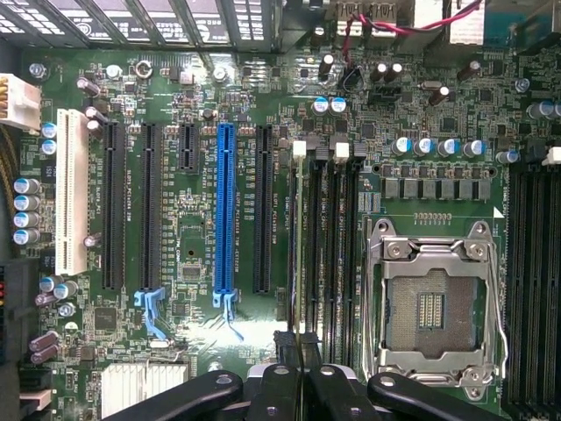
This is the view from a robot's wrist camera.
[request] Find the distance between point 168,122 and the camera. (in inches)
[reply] Roughly 7.5 inches.
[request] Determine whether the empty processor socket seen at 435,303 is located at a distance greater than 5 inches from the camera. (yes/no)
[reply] yes
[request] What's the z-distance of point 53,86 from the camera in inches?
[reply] That's 7.4 inches.
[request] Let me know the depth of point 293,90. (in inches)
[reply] Looks like 7.6 inches.
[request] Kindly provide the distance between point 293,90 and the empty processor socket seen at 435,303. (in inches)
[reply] I'd say 5.6 inches.
